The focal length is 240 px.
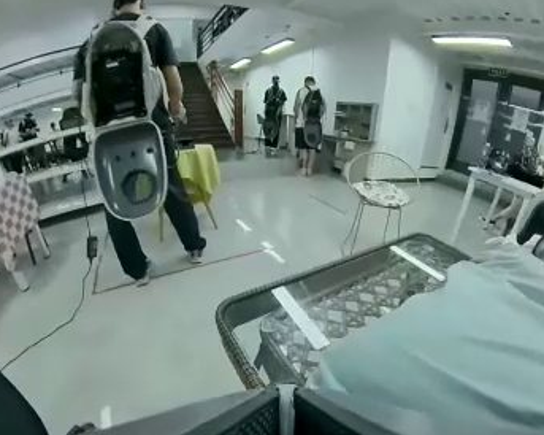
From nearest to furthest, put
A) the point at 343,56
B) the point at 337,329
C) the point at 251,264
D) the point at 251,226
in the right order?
the point at 337,329, the point at 251,264, the point at 251,226, the point at 343,56

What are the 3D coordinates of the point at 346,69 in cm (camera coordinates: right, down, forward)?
(126.0, -268.9, 397.3)

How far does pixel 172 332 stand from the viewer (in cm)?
107.6

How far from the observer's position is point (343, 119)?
4155 millimetres

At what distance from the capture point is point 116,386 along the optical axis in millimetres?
773

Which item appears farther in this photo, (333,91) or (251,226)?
(333,91)

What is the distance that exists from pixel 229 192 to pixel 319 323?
2.975 metres

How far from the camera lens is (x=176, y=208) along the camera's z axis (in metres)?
1.497

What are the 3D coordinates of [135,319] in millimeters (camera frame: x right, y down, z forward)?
(-767, 533, 1149)

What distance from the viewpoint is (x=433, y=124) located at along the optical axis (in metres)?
4.220

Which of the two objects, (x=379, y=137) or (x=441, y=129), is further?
(x=441, y=129)

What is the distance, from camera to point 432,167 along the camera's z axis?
4679 mm

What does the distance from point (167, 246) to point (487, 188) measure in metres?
5.726

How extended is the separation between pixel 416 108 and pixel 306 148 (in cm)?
216.3

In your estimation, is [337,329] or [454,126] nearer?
[337,329]

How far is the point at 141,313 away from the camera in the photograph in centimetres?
119.3

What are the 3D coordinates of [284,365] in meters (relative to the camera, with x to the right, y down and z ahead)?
(0.014, 0.188, 0.265)

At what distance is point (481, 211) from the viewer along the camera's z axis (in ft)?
10.117

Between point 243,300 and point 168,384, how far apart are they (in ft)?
2.642

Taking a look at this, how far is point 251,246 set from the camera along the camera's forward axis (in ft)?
6.181

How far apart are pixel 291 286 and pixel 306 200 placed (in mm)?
2593

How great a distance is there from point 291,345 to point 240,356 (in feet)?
0.246

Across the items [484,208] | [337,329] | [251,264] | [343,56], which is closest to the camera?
[337,329]
